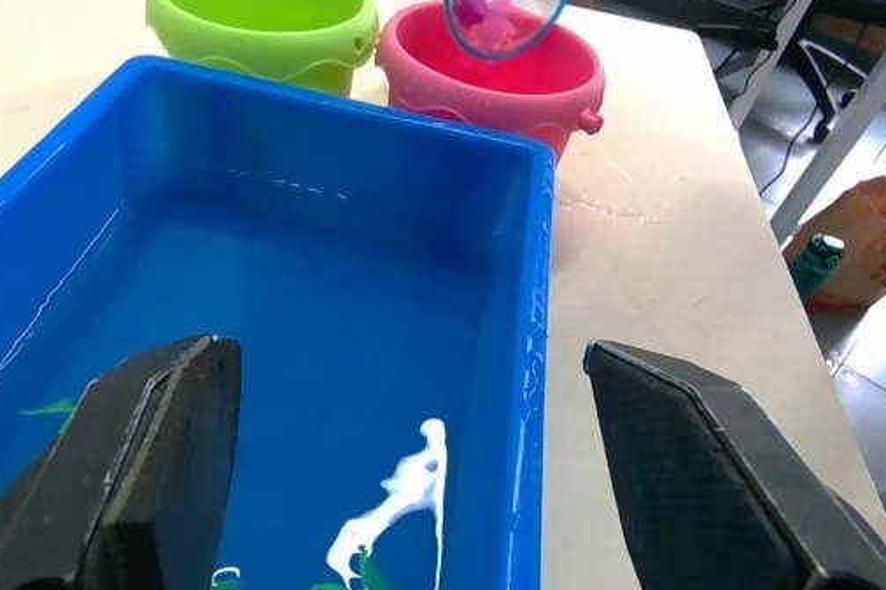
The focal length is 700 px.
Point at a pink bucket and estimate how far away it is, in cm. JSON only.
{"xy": [466, 86], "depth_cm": 30.2}
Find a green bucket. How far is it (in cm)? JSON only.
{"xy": [272, 16], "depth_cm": 37.8}
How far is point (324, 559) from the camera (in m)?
0.20
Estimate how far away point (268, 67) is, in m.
0.31
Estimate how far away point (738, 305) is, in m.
0.36
